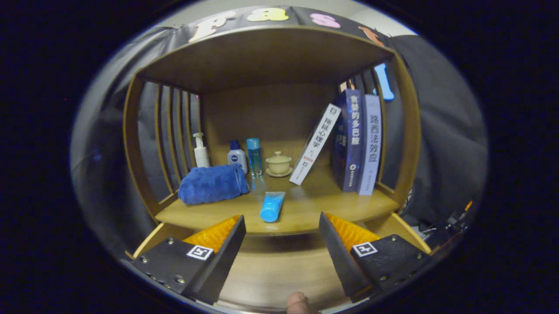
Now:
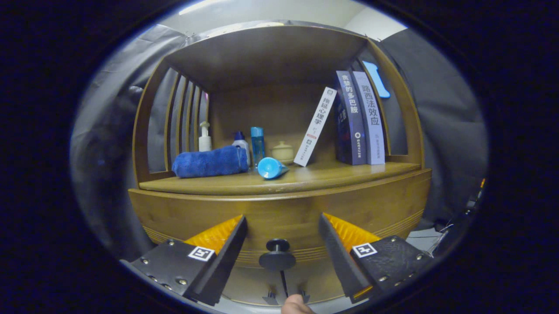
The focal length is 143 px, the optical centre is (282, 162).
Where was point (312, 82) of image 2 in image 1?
[314, 83]
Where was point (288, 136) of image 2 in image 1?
[285, 142]
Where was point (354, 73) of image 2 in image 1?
[366, 97]
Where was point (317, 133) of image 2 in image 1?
[314, 156]
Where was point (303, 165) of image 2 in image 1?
[298, 183]
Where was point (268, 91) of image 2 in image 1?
[265, 91]
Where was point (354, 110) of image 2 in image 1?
[356, 141]
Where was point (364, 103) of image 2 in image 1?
[367, 136]
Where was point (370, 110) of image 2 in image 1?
[372, 146]
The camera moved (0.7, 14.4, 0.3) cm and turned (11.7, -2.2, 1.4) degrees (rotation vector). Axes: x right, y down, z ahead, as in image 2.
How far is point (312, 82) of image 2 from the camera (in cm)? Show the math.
Same point in image 1: (314, 83)
Lens distortion: too large to triangulate
Depth ≈ 52.5 cm
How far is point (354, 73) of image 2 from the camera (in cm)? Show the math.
Same point in image 1: (366, 97)
Lens distortion: too large to triangulate
Depth ≈ 25.6 cm
